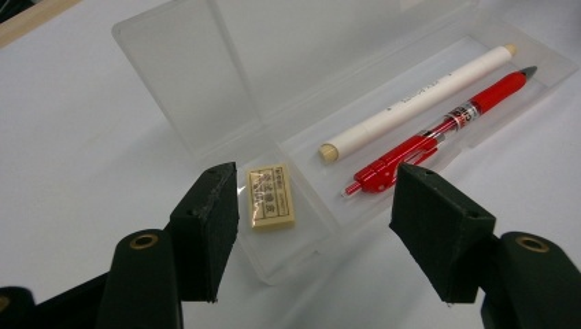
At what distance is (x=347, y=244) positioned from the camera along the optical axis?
0.499 ft

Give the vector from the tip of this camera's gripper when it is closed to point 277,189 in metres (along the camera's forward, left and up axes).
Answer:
(0.041, 0.016, -0.006)

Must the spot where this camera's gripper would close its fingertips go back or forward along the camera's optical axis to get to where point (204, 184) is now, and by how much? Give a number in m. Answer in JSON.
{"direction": "back", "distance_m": 0.029}

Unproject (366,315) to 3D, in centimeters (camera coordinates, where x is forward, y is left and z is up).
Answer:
(13.6, -3.5, -7.0)

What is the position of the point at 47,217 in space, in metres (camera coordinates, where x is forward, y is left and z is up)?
(0.175, 0.145, -0.031)

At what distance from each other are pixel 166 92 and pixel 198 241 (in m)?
0.091

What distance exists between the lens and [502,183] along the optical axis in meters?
0.160

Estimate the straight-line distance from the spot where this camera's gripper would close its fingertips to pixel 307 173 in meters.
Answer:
0.059

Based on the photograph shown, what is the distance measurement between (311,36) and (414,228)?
0.114m

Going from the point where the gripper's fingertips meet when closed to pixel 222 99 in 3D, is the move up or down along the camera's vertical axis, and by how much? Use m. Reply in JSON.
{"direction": "up", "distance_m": 0.040}

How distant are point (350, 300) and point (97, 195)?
0.157 metres

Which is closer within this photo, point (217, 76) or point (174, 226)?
point (174, 226)

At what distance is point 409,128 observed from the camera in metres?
0.181

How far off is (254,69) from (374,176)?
0.083m

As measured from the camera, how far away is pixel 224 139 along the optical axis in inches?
6.37

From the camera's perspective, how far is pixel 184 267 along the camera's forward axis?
70mm

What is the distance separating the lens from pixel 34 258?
0.164 m

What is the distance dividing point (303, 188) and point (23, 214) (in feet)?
0.553

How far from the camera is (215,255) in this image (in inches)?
3.00

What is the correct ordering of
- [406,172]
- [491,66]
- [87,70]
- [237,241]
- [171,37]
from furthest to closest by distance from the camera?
[87,70] > [491,66] > [237,241] > [171,37] > [406,172]

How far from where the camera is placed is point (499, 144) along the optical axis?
17.0cm

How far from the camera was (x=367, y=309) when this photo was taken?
0.137 meters

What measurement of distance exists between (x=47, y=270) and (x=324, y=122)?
17.7cm

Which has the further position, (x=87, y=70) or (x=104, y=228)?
(x=87, y=70)

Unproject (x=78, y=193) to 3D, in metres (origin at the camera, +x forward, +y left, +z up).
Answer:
(0.180, 0.130, -0.018)

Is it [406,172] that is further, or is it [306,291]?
[306,291]

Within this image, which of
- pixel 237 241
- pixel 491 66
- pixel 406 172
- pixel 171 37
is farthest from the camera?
pixel 491 66
